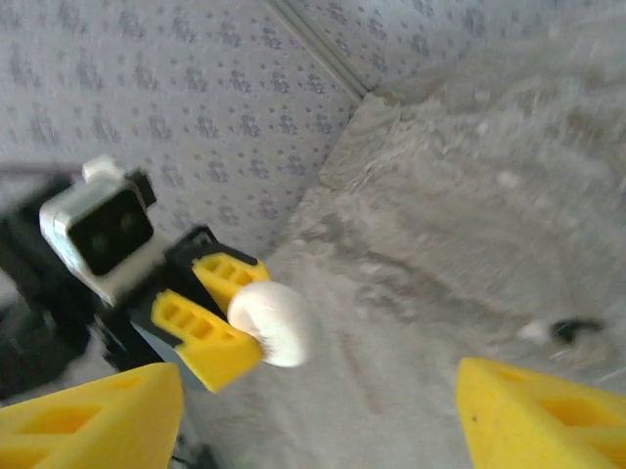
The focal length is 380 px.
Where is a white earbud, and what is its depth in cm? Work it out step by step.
Location: (270, 312)
Endpoints: (244, 287), (310, 356)
Size in pixels = sqrt((310 - 244)**2 + (356 - 287)**2) = 95 px
Real size ~ 4.5 cm
Distance from the camera = focal length * real size / size in pixels = 380 * 4.5 / 95 = 18.0 cm
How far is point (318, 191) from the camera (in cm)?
74.8
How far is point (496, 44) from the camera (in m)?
0.578
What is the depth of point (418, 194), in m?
0.516
